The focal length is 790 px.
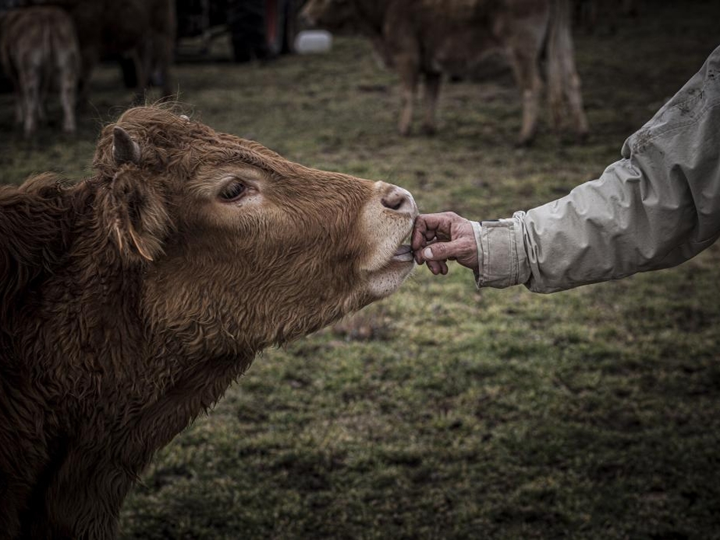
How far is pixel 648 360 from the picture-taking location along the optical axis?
191 inches

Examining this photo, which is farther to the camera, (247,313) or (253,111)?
(253,111)

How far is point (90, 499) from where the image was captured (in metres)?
2.26

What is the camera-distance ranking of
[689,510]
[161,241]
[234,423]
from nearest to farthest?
[161,241], [689,510], [234,423]

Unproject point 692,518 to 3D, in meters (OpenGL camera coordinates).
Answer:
(1.42, -1.06, -3.40)

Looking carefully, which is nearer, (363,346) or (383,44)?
(363,346)

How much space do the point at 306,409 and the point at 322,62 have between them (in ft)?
39.8

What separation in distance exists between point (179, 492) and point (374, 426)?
1092mm

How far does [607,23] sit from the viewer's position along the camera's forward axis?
18.8 m

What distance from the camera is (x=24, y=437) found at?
2066 millimetres

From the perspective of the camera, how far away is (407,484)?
12.2ft

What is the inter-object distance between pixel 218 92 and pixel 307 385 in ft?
29.5

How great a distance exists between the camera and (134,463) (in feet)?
7.61

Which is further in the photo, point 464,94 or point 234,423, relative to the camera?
point 464,94

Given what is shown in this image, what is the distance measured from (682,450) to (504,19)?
6665 mm

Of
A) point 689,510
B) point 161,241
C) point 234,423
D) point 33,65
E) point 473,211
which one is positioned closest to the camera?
point 161,241

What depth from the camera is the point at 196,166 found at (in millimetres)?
2255

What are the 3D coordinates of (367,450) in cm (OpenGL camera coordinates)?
(4, -91, -398)

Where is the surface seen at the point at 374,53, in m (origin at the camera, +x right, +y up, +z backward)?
(0.20, 2.97, -10.89)

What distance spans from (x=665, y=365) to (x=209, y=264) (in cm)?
343

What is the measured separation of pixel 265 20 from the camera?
15288mm

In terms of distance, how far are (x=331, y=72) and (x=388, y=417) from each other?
433 inches

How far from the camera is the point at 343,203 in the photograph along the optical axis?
2.35 m
